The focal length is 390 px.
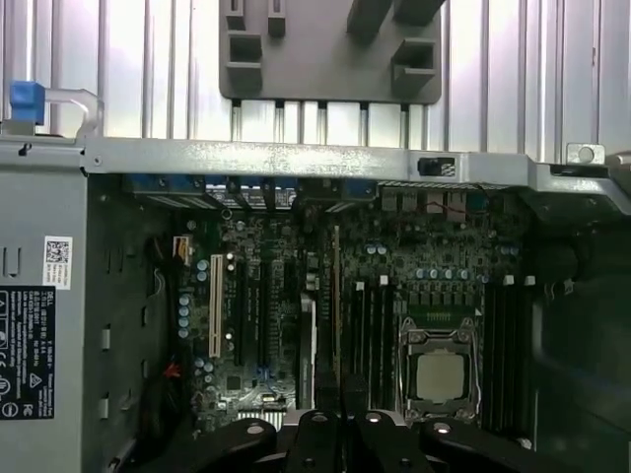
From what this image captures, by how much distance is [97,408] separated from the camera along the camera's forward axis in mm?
204

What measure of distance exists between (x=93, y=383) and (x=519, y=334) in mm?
343

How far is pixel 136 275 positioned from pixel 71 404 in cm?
9.1

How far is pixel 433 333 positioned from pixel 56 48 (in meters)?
0.421

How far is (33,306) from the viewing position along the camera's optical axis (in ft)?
0.605

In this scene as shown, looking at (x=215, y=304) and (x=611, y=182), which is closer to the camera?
(x=611, y=182)

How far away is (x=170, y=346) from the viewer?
0.324m

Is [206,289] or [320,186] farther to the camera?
[206,289]

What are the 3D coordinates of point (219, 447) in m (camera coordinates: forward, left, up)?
(0.096, 0.024, -0.051)

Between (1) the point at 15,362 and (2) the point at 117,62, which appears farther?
(2) the point at 117,62

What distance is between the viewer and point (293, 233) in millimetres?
342

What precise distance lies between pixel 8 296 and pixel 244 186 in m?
0.127

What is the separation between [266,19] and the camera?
0.352 metres

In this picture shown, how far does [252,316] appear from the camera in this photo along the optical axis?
338 millimetres

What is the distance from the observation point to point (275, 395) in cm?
33.9

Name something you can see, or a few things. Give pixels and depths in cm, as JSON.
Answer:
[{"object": "processor", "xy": [438, 376], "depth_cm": 34.5}, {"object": "ram", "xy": [335, 295], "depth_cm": 34.2}]

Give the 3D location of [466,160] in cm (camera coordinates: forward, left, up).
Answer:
(20.1, -7.8, 4.2)

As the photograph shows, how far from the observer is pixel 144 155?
0.185m
